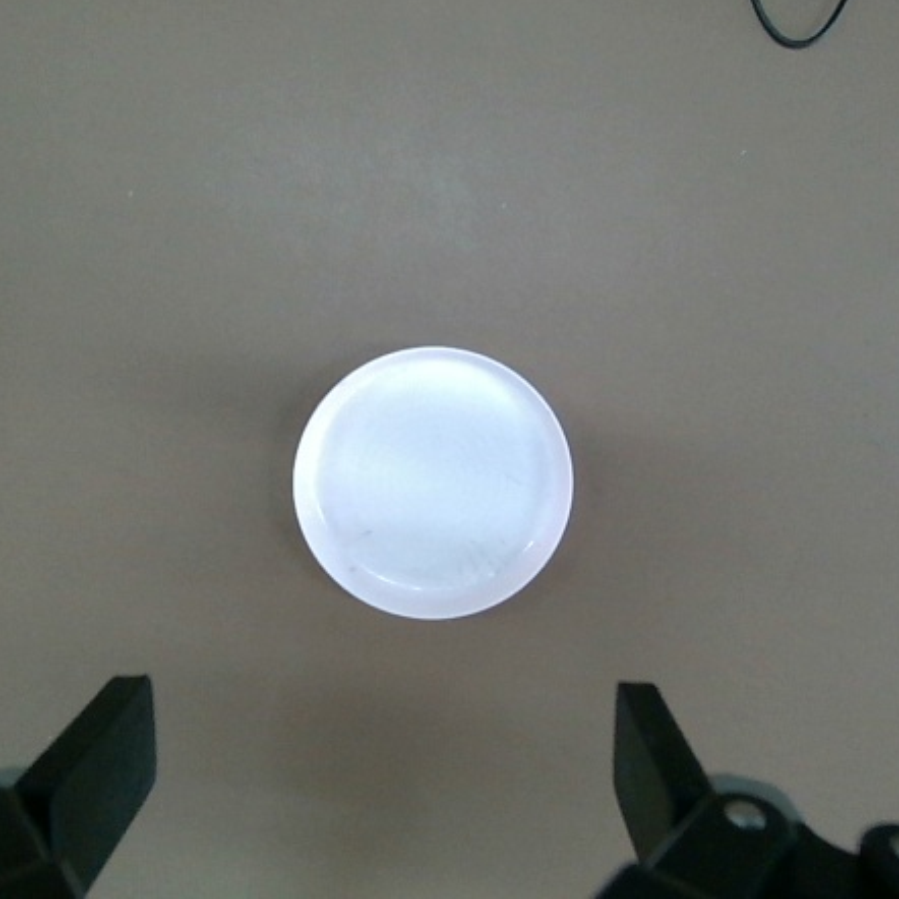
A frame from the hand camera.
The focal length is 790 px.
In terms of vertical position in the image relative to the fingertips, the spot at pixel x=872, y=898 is further down.
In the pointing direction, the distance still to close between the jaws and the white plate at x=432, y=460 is 370 millimetres.
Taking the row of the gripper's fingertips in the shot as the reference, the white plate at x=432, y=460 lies above it.
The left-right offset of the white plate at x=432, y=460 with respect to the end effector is 6 millimetres right.
